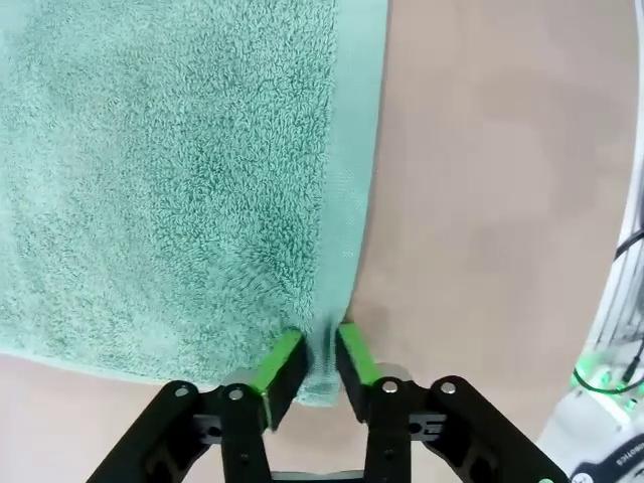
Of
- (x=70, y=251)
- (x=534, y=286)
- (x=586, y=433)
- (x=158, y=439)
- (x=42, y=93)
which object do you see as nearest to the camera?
(x=158, y=439)

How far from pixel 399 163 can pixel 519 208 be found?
0.191ft

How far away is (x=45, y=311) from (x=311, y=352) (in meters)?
0.133

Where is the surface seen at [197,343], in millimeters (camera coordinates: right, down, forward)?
(-55, 42, 151)

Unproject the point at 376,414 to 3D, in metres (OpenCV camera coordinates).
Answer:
(0.015, 0.045, 0.091)

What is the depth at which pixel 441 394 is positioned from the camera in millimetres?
99

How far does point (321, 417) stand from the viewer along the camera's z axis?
0.559ft

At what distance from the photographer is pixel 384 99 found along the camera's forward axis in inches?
4.86

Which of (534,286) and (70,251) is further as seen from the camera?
(534,286)

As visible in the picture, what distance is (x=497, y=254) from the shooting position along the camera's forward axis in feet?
0.482

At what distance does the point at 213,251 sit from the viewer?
0.137 m

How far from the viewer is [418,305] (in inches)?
5.99

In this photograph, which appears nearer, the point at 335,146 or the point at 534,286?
the point at 335,146

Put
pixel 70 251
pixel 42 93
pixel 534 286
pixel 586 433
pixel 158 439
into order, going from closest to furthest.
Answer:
1. pixel 158 439
2. pixel 42 93
3. pixel 70 251
4. pixel 534 286
5. pixel 586 433

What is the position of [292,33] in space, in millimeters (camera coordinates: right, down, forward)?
(-10, -75, 113)

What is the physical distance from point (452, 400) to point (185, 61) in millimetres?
142

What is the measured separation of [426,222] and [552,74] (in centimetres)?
8.8

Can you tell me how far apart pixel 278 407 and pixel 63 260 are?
11.3 cm

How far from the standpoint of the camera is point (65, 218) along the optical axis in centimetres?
12.8

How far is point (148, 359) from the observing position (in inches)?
6.03

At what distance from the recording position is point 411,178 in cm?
13.4

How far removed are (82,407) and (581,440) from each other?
48.5cm

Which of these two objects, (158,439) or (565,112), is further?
(565,112)
